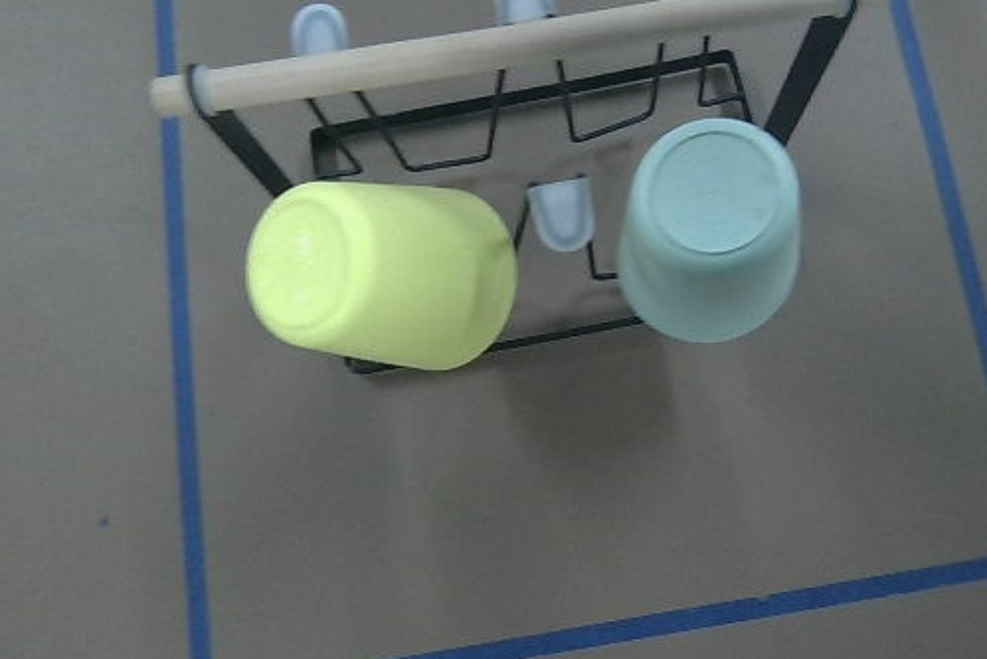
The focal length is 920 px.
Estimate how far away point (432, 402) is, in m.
0.464
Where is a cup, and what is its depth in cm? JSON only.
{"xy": [380, 274], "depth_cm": 31.2}
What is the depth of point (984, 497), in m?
0.446
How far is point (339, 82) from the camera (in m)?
0.312
